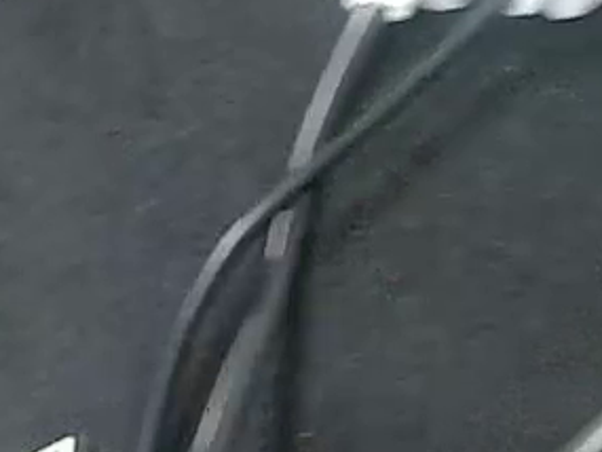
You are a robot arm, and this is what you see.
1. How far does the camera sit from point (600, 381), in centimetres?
16.6
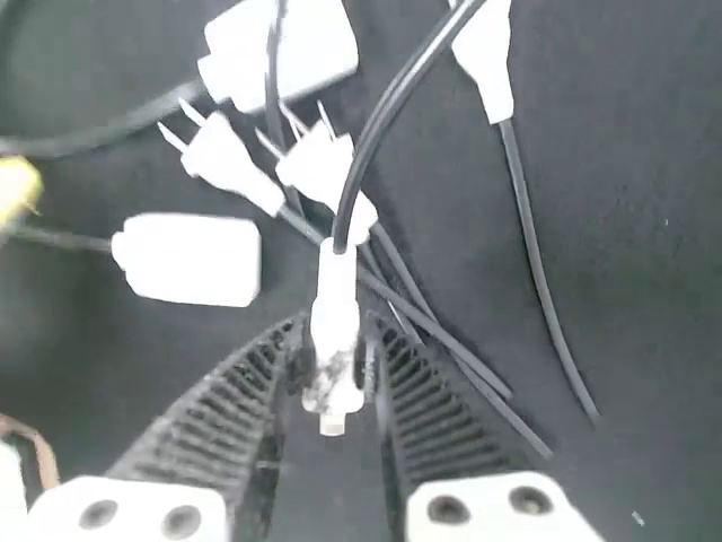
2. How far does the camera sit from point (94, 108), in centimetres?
21.2
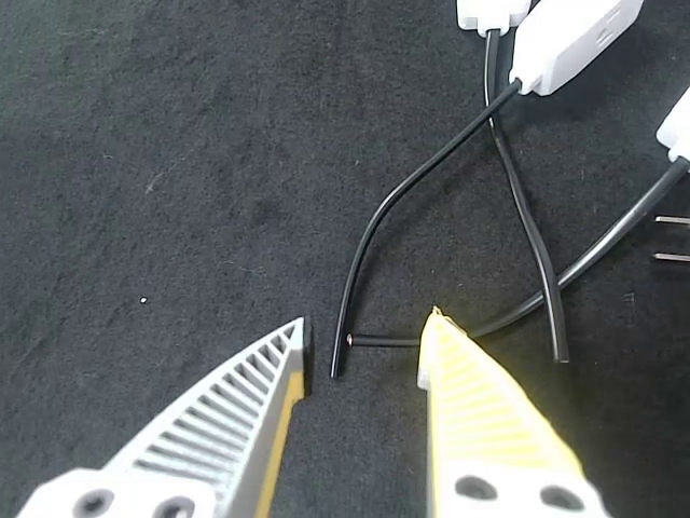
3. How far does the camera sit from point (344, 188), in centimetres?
19.6
